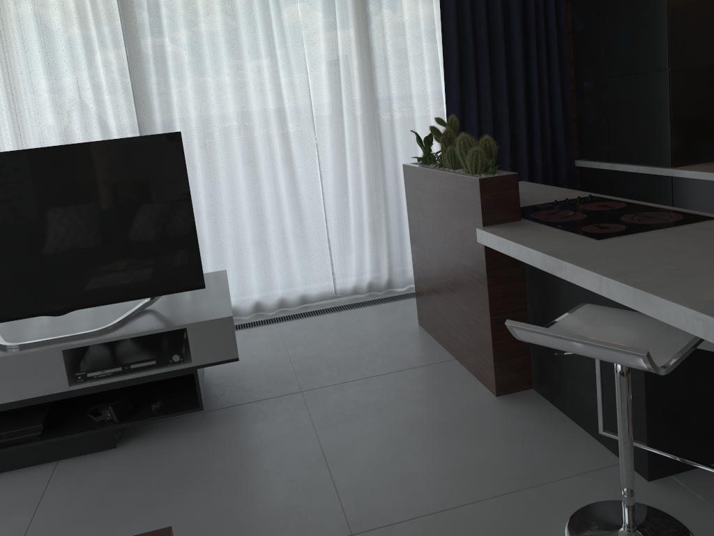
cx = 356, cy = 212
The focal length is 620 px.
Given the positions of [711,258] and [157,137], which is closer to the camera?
[711,258]

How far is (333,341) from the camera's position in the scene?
11.7 feet

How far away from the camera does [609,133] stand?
408cm

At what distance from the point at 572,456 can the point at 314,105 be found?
2.67 meters

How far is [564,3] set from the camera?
14.3 ft

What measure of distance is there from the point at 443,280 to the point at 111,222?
160 cm

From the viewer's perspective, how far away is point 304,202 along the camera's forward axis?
4183 mm

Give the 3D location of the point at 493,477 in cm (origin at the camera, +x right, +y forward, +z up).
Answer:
(47, 213, -91)

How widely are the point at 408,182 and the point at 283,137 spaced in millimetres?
1009

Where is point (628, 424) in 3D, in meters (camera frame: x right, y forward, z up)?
(0.74, 1.69, -0.58)

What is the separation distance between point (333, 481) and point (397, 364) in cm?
99

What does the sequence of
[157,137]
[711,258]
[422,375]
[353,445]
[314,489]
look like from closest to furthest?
1. [711,258]
2. [314,489]
3. [353,445]
4. [157,137]
5. [422,375]

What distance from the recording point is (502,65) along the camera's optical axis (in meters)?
4.27

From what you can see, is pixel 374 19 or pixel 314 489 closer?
pixel 314 489

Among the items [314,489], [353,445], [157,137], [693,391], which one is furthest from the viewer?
[157,137]

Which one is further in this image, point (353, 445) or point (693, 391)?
point (353, 445)

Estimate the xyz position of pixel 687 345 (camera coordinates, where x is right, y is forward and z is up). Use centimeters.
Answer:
(81, 152, -33)

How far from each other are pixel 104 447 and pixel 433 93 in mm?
2942

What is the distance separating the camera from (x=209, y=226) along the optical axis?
4.05 metres

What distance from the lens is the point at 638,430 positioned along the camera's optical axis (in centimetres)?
202

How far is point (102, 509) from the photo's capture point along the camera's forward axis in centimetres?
220

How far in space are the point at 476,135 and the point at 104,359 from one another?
2798mm

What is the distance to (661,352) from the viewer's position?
150 centimetres
